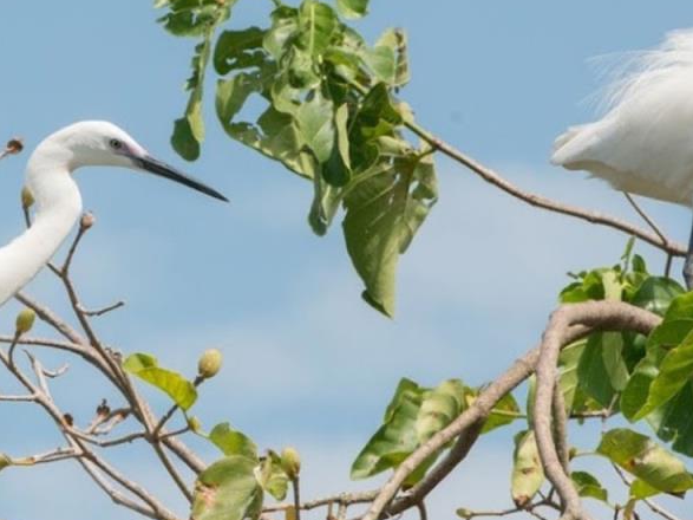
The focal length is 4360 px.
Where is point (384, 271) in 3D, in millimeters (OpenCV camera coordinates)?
(77, 23, 8937)

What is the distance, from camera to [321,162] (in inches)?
346

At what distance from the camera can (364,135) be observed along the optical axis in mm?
8991

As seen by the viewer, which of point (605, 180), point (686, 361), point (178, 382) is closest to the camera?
point (686, 361)

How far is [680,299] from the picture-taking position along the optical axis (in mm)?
6226

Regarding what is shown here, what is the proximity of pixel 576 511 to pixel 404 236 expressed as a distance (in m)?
3.09

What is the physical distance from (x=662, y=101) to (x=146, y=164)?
199 centimetres

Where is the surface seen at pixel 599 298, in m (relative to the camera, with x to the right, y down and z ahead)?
(0.51, 0.08, 8.85)

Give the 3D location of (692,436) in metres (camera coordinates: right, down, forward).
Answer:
(0.64, 0.33, 8.17)

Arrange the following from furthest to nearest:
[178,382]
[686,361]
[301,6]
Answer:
[301,6] > [178,382] > [686,361]

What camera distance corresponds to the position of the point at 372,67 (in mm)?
8921

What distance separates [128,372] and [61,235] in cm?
210

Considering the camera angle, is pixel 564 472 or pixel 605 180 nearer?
pixel 564 472

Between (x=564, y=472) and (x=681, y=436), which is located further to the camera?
(x=681, y=436)

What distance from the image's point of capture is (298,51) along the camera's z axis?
8.81 metres

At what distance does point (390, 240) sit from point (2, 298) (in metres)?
1.00

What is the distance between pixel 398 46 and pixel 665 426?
1.41 m

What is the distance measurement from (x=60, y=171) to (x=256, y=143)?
0.94m

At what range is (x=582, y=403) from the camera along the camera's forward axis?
883 cm

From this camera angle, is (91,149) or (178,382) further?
(91,149)

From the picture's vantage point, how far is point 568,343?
7.01 m

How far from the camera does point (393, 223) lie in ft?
29.3

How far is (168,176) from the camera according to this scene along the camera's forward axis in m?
10.1
